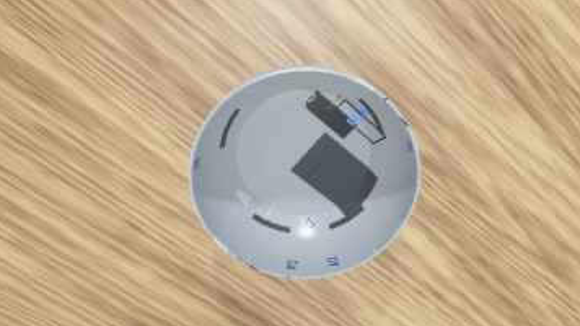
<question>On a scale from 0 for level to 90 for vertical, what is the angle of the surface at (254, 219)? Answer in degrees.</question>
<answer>50°</answer>
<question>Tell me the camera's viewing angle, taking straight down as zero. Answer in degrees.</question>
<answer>23°</answer>
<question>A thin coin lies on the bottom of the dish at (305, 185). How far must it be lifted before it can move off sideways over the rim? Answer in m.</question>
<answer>0.04 meters</answer>
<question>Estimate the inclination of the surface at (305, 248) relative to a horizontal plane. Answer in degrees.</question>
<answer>64°</answer>
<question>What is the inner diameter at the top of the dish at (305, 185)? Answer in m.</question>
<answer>0.13 meters</answer>
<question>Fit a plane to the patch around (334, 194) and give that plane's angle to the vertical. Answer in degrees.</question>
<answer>90°</answer>
